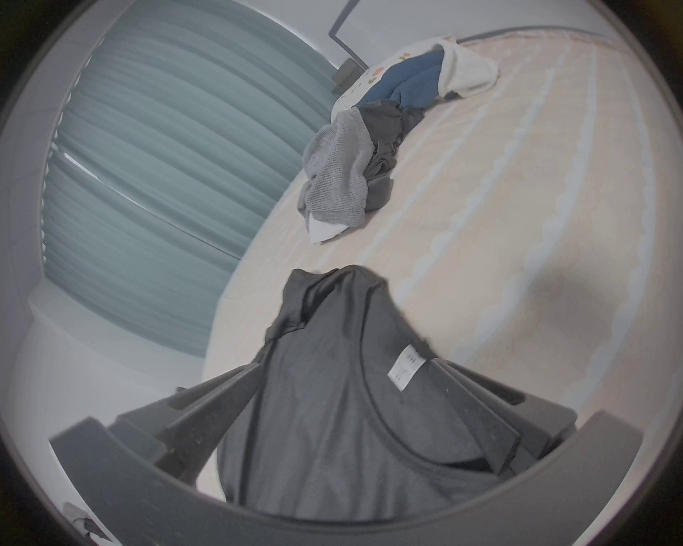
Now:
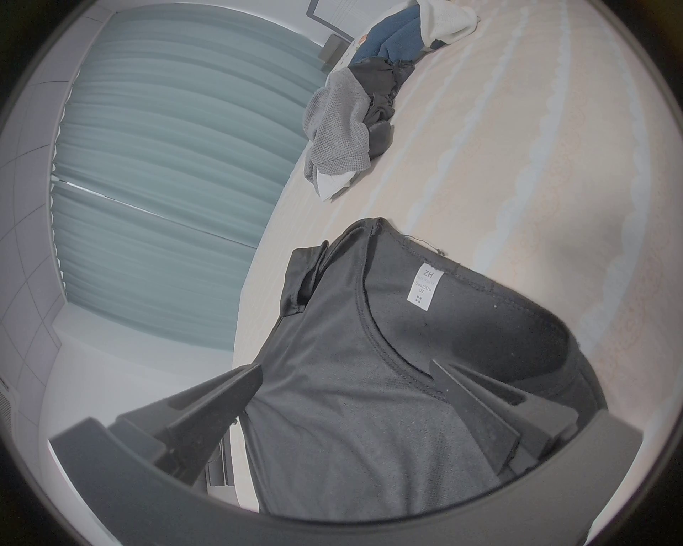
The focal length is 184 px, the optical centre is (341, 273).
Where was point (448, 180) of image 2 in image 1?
[438, 266]
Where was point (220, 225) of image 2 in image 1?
[207, 230]
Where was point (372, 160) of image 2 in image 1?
[367, 214]
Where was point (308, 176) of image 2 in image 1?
[301, 210]
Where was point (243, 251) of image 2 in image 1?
[227, 260]
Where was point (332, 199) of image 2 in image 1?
[322, 243]
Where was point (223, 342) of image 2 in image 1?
[195, 348]
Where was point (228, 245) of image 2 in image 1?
[213, 252]
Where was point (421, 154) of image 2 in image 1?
[416, 226]
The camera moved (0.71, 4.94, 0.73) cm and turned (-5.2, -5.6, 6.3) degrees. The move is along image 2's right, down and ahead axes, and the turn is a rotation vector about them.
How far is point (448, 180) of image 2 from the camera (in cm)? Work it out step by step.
Same point in image 1: (438, 266)
Lens distortion: too large to triangulate
Depth ≈ 13.3 cm
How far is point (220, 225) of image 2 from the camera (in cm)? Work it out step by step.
Same point in image 1: (207, 230)
Lens distortion: too large to triangulate
Depth ≈ 132.6 cm
